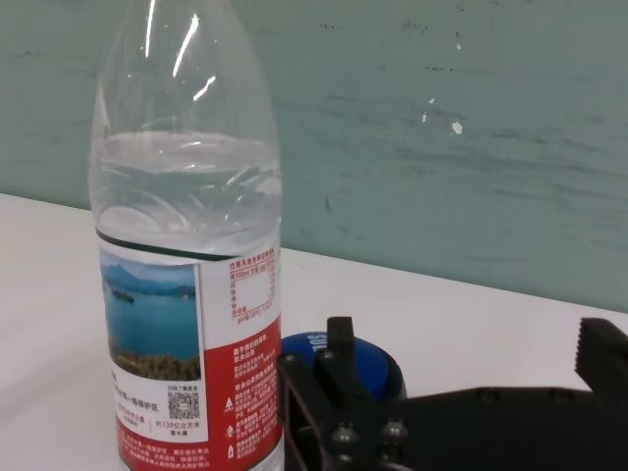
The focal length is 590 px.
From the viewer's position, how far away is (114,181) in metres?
0.182

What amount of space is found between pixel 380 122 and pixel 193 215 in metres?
0.322

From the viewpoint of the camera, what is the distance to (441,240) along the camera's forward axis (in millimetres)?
487

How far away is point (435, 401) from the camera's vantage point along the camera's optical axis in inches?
4.65

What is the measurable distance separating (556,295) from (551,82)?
160mm

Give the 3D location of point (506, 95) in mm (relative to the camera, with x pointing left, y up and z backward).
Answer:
(-133, 107, -432)

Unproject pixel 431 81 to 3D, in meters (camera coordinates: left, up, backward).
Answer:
(-0.082, 0.122, -0.451)

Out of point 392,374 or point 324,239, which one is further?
point 324,239

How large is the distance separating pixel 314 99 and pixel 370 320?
7.65 inches

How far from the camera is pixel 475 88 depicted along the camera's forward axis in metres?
0.439

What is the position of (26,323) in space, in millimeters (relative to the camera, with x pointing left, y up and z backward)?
(199, -54, -403)

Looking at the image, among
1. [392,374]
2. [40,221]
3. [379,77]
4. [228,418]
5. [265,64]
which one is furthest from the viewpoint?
[40,221]

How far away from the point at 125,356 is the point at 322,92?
1.109 feet

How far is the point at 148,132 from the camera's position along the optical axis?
0.586 feet

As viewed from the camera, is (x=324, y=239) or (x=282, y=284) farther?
(x=324, y=239)

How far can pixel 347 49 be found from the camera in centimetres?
47.0

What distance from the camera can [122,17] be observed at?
551mm

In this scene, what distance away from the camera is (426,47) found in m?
0.445

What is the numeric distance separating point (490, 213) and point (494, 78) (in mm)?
101

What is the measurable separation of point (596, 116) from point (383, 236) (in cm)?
18.6

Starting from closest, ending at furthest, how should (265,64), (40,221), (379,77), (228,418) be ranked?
1. (228,418)
2. (379,77)
3. (265,64)
4. (40,221)

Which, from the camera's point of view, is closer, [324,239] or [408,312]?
[408,312]

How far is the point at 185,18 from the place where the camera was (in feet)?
0.595
